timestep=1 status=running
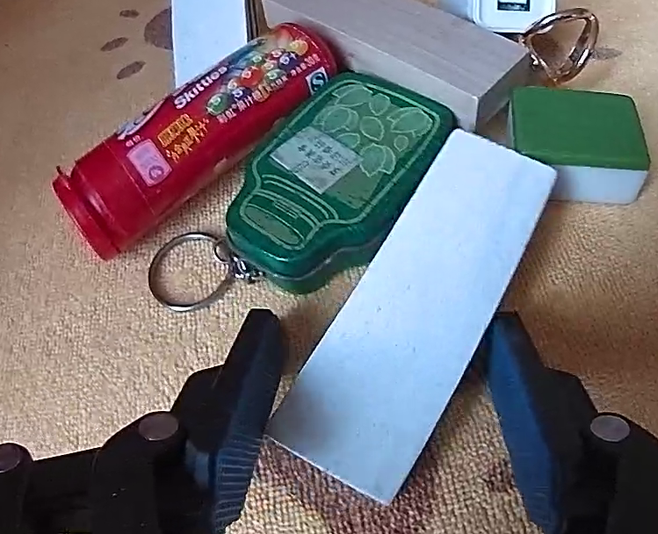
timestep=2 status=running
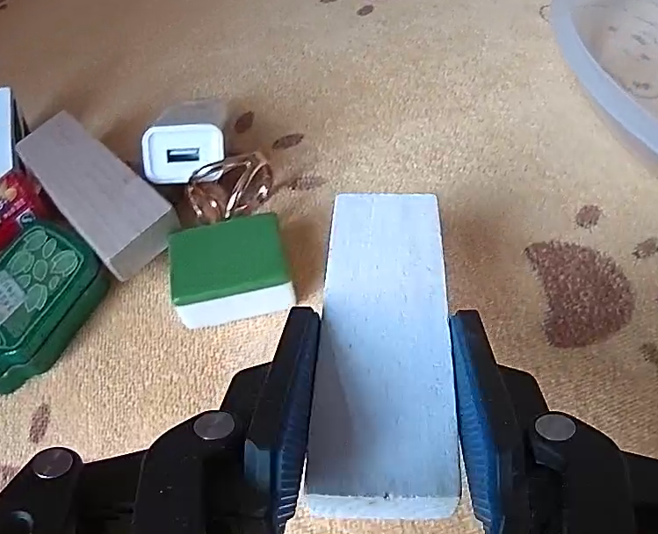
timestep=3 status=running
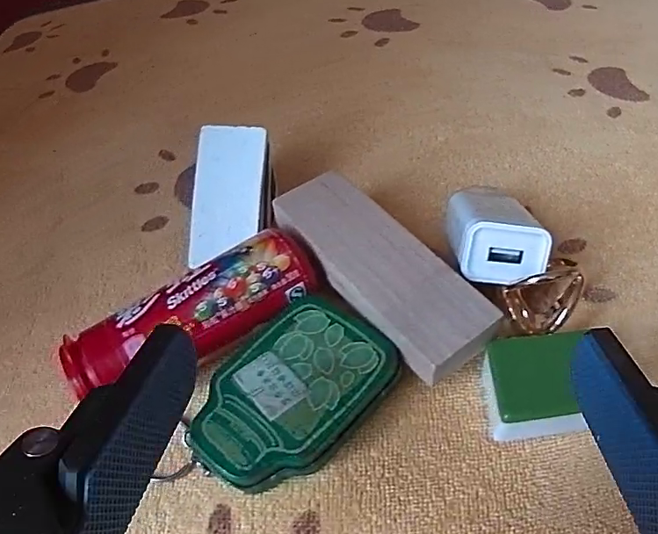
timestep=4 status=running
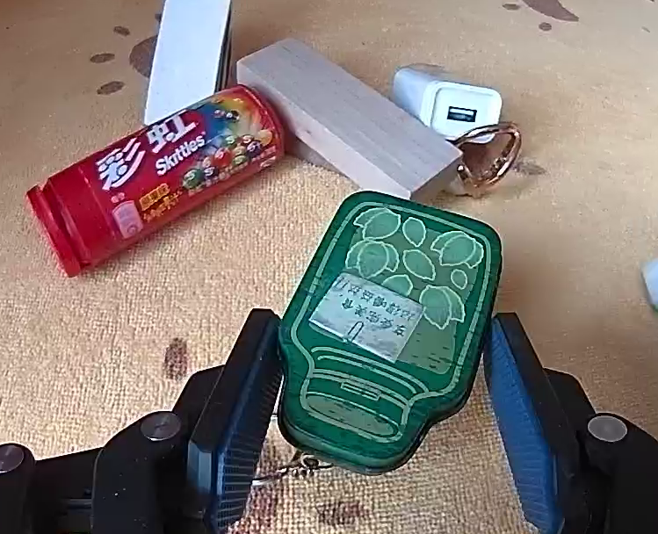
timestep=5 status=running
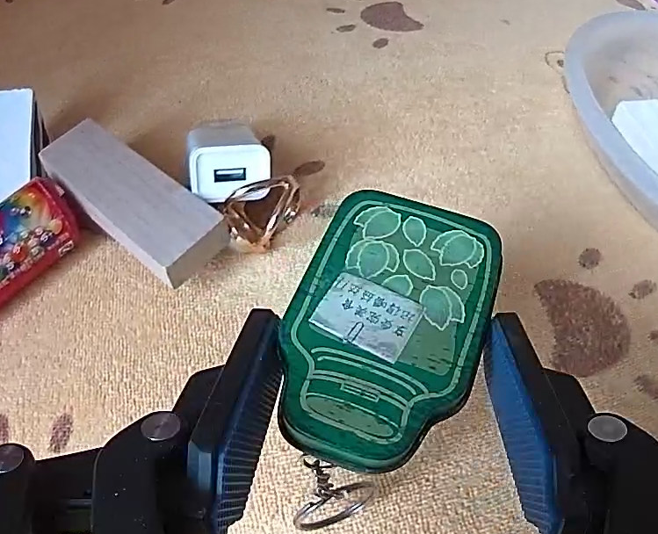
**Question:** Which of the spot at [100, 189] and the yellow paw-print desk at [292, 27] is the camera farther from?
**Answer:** the yellow paw-print desk at [292, 27]

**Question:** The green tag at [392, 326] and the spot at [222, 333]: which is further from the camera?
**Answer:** the spot at [222, 333]

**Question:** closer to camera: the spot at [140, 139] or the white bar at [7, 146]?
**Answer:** the white bar at [7, 146]

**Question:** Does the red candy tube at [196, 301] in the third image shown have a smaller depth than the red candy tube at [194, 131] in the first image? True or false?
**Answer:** false

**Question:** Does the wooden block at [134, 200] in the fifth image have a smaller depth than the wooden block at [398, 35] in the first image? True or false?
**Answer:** false

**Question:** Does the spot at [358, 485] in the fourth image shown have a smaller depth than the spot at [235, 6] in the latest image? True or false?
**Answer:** true

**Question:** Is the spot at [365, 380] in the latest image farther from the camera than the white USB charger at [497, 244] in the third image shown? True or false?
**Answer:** false

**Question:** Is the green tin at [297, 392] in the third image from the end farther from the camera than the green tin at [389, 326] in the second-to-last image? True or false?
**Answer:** true

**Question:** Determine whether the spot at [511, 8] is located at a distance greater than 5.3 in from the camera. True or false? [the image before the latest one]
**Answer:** true

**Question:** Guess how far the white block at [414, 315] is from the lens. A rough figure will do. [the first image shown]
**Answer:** about 5 in

